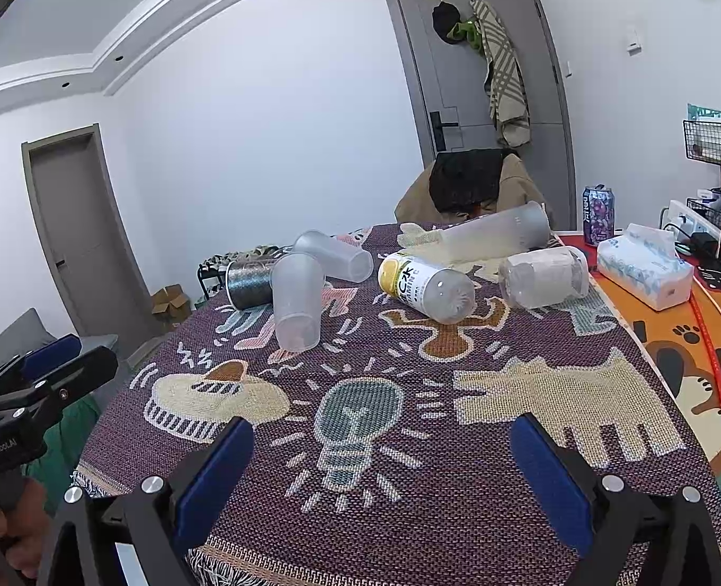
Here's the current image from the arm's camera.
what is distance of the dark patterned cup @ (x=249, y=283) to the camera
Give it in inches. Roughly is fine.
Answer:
approx. 20 inches
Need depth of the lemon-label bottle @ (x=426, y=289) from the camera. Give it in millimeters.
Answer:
approx. 355 millimeters
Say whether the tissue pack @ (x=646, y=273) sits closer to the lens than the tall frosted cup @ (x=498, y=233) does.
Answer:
yes
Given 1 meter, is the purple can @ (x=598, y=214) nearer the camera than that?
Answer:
yes
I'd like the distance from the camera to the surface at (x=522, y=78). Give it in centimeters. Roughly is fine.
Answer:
approx. 134 centimeters
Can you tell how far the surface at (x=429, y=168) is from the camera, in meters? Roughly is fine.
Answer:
approx. 1.18 meters
